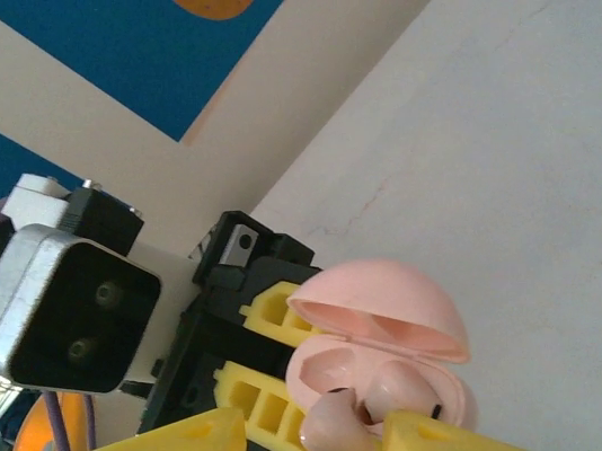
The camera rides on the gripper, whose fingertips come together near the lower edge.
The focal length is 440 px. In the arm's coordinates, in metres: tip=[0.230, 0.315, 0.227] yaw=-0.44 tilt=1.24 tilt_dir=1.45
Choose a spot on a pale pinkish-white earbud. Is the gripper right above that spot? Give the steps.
Pale pinkish-white earbud: at (334, 433)
Where the gripper would land: (314, 428)
Error right in the picture ≈ 0.004 m
Error up in the picture ≈ -0.001 m
Picture right, in the arm's axes = (cos(yaw), sin(yaw)) = (cos(-0.44), sin(-0.44)) = (0.905, -0.426)
Picture up, in the arm's axes = (-sin(yaw), cos(yaw)) = (0.426, 0.905)
Move = error right · picture right + error up · picture up = 0.004 · (0.905, -0.426) + (-0.001) · (0.426, 0.905) = (0.003, -0.003) m
New position = tip + move = (0.230, 0.315) + (0.003, -0.003) = (0.233, 0.312) m
Length of the move = √(0.003² + (-0.003)²) = 0.004 m
Lined up (within 0.02 m)? 0.004 < 0.02, so yes
